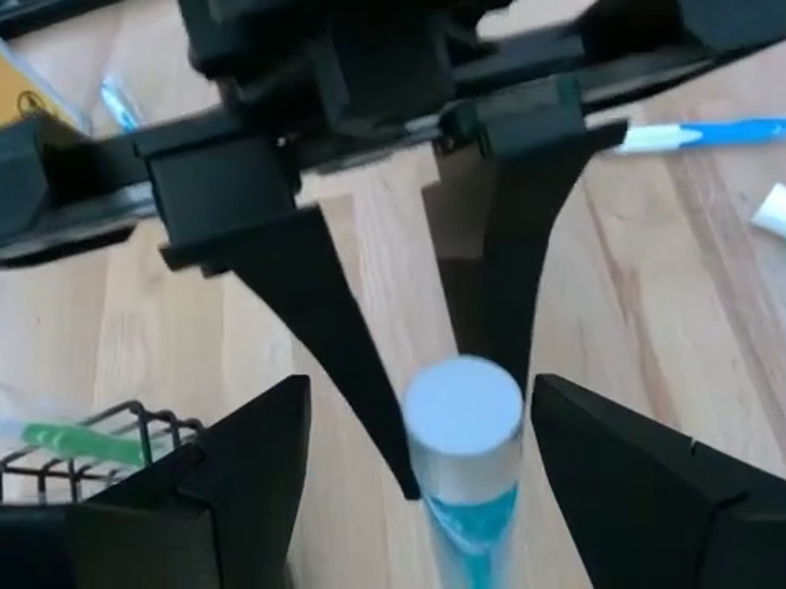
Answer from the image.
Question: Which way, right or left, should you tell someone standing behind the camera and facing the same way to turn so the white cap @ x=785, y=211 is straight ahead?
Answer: right

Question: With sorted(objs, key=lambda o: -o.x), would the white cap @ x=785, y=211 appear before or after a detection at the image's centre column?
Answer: before

